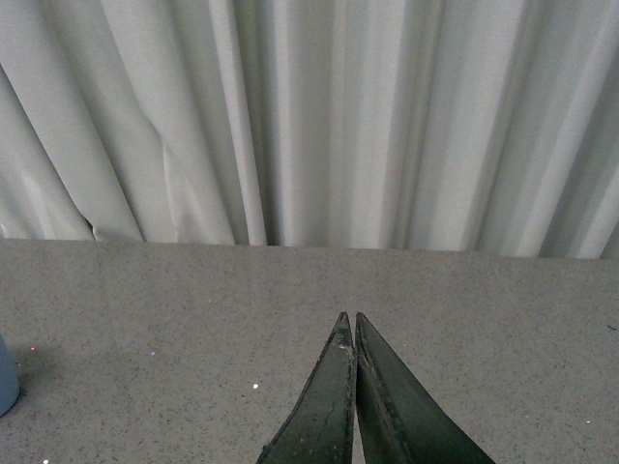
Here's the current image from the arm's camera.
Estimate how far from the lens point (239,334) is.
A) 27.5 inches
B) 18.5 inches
B
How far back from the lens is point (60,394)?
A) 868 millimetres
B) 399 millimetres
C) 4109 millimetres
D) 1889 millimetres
B
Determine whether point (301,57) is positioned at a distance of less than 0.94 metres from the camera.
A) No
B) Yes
B
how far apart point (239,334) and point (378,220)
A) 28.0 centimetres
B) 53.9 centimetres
A
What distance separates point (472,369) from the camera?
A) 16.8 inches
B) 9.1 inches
A
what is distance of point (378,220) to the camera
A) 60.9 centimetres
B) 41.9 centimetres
A
